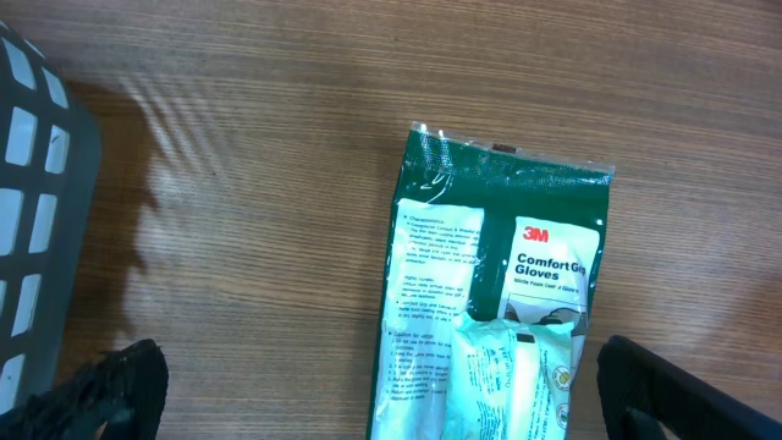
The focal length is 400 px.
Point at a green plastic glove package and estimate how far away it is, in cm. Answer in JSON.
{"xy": [501, 208], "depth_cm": 23.5}
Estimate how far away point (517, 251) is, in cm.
23.6
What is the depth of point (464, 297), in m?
0.23
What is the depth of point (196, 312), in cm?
23.0
